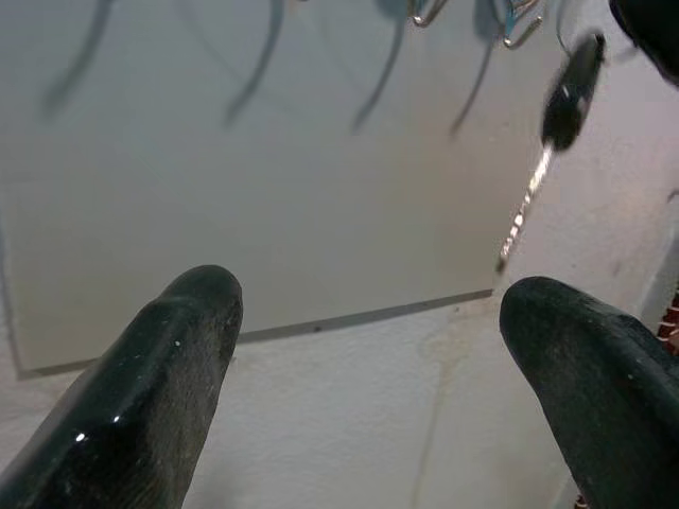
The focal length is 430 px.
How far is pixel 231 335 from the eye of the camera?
0.312 ft

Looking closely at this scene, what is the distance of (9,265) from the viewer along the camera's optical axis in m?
0.161

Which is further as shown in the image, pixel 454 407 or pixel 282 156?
pixel 454 407

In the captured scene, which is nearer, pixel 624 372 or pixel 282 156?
pixel 624 372

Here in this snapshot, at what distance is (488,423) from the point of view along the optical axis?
412mm

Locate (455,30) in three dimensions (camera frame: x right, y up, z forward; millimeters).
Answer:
(55, 111, 211)

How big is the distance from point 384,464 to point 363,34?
31.9 centimetres

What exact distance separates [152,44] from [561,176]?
0.273 meters

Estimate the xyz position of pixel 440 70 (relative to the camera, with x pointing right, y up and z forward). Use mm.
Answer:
(49, 93, 217)

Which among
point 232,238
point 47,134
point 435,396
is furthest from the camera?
point 435,396

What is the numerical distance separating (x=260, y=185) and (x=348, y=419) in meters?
0.190

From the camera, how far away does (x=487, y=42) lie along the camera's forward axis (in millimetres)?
223

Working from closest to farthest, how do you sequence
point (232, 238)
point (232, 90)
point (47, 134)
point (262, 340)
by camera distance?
point (47, 134) → point (232, 90) → point (232, 238) → point (262, 340)

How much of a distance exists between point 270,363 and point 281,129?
0.428 ft

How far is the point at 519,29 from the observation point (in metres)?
0.229

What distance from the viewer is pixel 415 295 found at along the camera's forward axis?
281mm

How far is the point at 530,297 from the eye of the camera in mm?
91

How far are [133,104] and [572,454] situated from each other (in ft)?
0.564

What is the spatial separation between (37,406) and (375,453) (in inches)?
9.40

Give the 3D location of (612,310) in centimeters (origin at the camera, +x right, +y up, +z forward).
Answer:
(4.8, -1.0, 7.7)

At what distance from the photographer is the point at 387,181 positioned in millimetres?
230

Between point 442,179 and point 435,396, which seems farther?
point 435,396

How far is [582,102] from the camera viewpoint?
0.465 feet
